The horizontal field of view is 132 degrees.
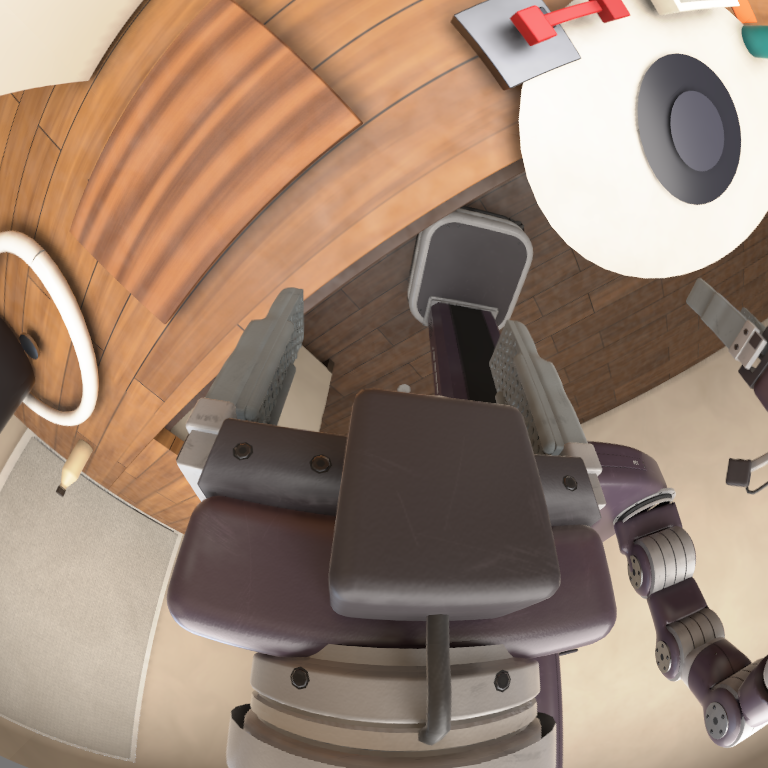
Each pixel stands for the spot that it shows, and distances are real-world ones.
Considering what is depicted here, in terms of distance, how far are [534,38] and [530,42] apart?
0.013 metres

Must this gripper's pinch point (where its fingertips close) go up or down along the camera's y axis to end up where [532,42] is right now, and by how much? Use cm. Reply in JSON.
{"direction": "up", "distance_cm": 28.3}

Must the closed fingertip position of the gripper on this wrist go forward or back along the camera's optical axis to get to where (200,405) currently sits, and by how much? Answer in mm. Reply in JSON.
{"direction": "back", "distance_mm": 71}

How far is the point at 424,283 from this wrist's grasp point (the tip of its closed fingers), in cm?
102.8

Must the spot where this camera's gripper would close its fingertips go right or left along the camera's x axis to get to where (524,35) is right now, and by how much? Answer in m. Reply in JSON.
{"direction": "right", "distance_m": 0.120}

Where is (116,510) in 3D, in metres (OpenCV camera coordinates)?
(-1.414, 0.669, 1.272)

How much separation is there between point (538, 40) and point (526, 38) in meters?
0.020

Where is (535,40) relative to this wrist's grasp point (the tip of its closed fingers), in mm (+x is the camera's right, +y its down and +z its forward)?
(125, -277, 3)

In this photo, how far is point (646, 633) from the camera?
93.1cm

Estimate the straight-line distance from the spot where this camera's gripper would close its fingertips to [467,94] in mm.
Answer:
310

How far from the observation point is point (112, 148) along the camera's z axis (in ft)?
0.794

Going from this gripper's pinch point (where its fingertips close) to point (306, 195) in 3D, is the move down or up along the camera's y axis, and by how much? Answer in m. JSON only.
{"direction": "up", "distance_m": 0.197}

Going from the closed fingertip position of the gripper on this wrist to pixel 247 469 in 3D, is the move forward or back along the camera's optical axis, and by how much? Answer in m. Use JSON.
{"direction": "back", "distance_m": 0.091}

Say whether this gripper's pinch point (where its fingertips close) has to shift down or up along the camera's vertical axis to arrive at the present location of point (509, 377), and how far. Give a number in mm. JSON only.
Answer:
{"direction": "down", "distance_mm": 24}

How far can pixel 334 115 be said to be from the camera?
25.2 centimetres

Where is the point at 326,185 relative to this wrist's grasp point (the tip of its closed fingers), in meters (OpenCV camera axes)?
(-0.076, -0.204, 0.181)

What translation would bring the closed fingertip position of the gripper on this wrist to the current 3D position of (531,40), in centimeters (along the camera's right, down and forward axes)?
(12.4, -28.4, 0.7)

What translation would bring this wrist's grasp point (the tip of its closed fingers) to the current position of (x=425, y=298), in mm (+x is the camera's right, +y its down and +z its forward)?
(140, -280, 1008)

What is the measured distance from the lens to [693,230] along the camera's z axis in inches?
11.26
